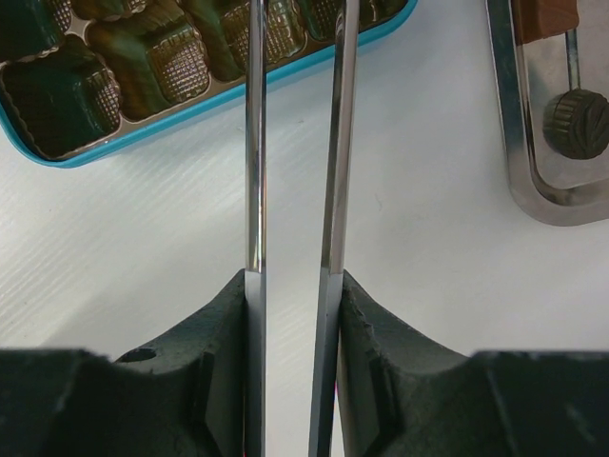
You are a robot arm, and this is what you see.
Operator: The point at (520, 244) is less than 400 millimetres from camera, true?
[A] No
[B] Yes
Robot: B
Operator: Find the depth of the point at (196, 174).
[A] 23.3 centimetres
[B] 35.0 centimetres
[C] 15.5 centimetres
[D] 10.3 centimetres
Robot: A
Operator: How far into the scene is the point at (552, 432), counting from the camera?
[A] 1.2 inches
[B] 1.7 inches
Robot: A
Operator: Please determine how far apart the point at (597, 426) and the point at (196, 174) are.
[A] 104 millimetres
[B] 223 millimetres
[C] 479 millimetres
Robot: B
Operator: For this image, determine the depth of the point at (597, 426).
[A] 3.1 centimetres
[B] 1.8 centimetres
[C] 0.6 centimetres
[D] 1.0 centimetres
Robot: A
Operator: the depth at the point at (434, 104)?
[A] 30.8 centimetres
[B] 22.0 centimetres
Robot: B
